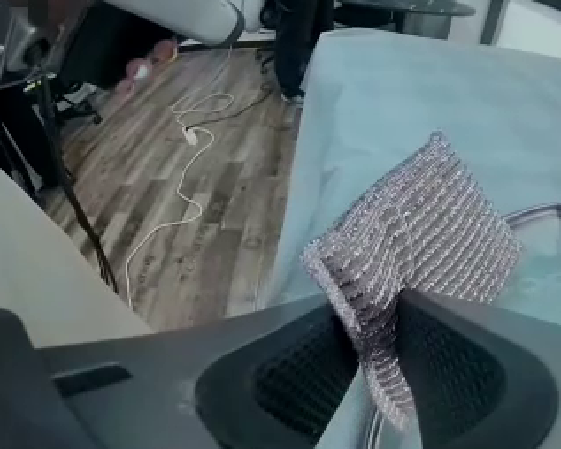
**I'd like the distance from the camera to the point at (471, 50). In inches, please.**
14.7 inches

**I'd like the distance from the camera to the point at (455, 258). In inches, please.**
4.6 inches

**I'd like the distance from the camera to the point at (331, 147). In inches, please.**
9.6 inches

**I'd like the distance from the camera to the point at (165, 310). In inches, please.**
39.8 inches

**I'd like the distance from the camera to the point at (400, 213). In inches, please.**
4.4 inches

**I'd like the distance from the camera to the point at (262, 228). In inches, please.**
45.5 inches

